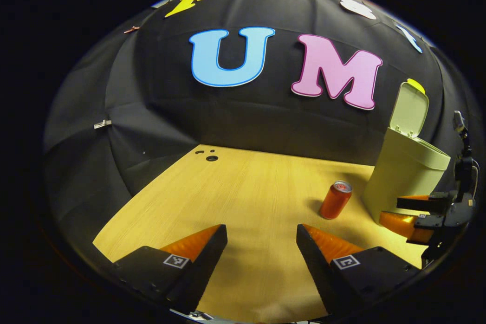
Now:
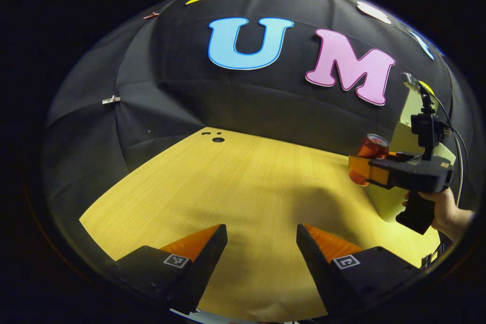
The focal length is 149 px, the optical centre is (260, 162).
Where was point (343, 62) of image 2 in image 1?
[329, 68]
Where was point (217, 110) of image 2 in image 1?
[207, 127]
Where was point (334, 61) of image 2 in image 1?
[320, 68]
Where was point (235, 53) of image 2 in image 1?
[219, 69]
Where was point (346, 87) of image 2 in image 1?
[333, 96]
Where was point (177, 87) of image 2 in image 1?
[165, 107]
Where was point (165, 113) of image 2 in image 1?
[157, 134]
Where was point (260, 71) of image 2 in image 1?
[245, 87]
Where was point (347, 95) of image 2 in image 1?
[335, 103]
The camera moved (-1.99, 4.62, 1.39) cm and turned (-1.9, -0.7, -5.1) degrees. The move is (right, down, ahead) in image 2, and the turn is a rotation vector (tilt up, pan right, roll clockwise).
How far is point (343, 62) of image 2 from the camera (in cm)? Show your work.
In image 1: (329, 68)
Lens distortion: too large to triangulate
Depth by eye ~ 36.8 cm
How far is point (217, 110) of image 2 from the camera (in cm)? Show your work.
In image 1: (207, 127)
Lens distortion: too large to triangulate
Depth by eye ~ 61.4 cm
